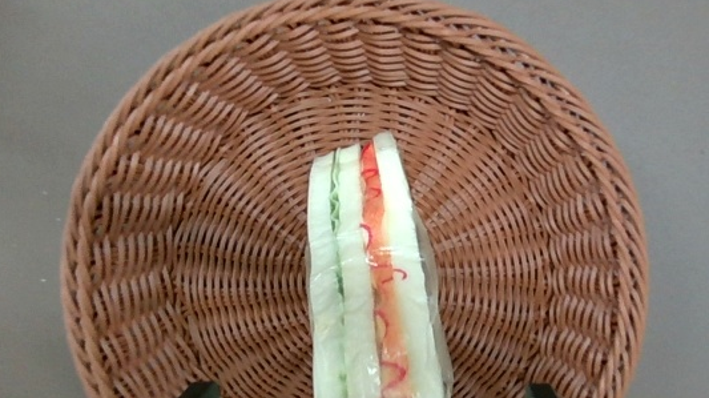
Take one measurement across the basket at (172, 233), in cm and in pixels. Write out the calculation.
Actual size: about 28.9 cm
Opposite edges: (61, 263), (647, 263)
Size in the image = 647 - 61 = 586 px
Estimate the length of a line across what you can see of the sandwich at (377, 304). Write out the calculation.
Actual size: about 5.2 cm
Opposite edges: (310, 314), (435, 296)
Size in the image = sqrt((435 - 310)^2 + (314 - 296)^2) = 126 px
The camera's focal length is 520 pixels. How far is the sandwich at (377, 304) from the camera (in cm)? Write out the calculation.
Distance from the camera = focal length * actual size / size in the image = 520 * 5.2 / 126 = 21.5 cm
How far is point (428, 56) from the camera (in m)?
0.260
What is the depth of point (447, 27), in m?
0.242
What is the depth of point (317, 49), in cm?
26.2
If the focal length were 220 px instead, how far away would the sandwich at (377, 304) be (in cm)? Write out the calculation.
Distance from the camera = focal length * actual size / size in the image = 220 * 5.2 / 126 = 9.1 cm
